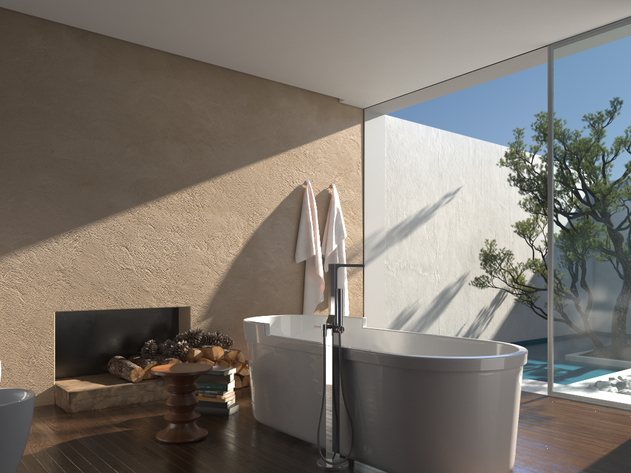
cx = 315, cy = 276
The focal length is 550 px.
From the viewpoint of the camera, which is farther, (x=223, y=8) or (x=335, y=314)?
(x=223, y=8)

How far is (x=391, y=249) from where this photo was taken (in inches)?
265

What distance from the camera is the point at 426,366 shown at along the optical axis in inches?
101

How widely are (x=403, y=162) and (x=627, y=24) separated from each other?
9.93 feet

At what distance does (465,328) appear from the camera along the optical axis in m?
7.68

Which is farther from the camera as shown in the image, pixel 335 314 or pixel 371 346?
pixel 371 346

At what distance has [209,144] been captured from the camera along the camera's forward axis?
5.18 m

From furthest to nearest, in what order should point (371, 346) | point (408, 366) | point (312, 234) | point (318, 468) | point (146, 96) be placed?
point (312, 234)
point (146, 96)
point (371, 346)
point (318, 468)
point (408, 366)

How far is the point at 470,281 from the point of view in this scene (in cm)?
775

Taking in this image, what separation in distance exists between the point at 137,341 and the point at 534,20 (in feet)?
14.0

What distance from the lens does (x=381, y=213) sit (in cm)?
662

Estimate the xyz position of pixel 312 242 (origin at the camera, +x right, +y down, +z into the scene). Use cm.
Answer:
(-4, -35, 578)

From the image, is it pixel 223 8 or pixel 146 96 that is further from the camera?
pixel 146 96

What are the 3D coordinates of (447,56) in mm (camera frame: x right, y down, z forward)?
(1187, -1974, 4895)

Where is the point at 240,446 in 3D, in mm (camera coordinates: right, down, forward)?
(-452, 1020, 3266)

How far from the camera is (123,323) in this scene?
4906 mm

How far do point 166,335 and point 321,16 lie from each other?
10.2ft

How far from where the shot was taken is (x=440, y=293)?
7330mm

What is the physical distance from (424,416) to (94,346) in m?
3.26

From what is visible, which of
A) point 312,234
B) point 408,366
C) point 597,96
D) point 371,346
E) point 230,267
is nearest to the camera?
point 408,366

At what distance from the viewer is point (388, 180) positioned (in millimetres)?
6705

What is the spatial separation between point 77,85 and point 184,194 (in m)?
1.23

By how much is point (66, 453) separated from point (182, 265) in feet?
7.20
